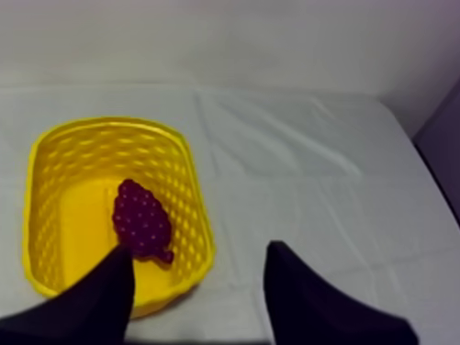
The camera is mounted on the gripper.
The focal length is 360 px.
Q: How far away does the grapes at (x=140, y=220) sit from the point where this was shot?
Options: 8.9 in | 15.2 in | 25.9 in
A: 15.2 in
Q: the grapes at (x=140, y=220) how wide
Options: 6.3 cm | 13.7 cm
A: 6.3 cm
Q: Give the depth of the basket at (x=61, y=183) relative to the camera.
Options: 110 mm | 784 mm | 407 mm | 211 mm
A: 407 mm
